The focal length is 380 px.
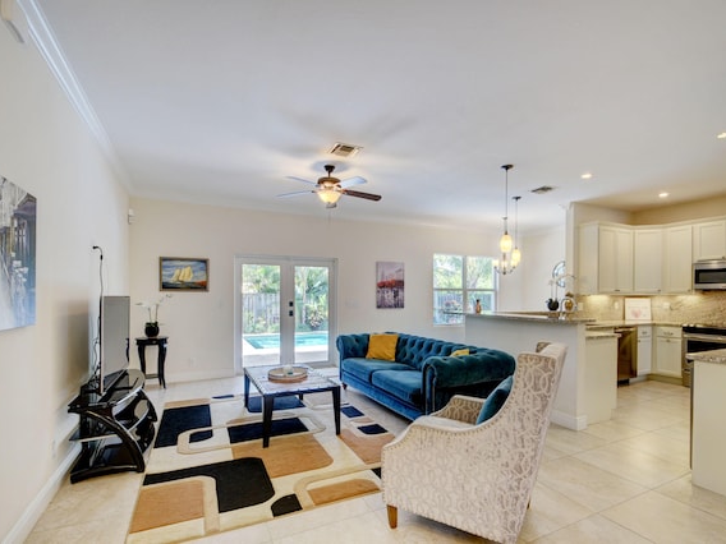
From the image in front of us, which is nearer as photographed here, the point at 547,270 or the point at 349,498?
the point at 349,498

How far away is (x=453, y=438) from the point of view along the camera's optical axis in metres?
1.97

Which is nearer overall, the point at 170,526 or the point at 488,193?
the point at 170,526

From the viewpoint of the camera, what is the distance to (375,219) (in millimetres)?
7223

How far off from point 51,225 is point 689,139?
17.2ft

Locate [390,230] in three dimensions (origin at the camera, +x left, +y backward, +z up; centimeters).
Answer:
(-55, -741, 81)

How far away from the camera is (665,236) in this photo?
586 centimetres

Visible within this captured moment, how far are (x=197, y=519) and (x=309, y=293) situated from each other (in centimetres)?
455

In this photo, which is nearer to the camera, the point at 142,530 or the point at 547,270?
the point at 142,530

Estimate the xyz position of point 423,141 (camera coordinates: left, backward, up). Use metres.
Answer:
(-0.58, -3.60, 1.25)

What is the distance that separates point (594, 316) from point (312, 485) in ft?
17.9

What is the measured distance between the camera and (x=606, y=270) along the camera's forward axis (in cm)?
580

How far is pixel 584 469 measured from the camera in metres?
2.85

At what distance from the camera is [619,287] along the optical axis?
19.5 ft

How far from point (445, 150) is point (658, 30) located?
1.97 m

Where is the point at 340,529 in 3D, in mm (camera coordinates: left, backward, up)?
(123, -2159, -1459)

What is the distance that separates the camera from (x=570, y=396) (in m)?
3.73

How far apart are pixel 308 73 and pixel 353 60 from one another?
33 centimetres

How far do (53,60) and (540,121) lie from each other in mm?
3461

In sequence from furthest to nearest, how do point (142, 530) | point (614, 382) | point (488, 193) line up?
point (488, 193) → point (614, 382) → point (142, 530)

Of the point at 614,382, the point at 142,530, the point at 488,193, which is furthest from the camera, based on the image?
the point at 488,193

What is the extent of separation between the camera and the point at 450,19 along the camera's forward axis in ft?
6.50

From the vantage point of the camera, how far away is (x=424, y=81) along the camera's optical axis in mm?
2564
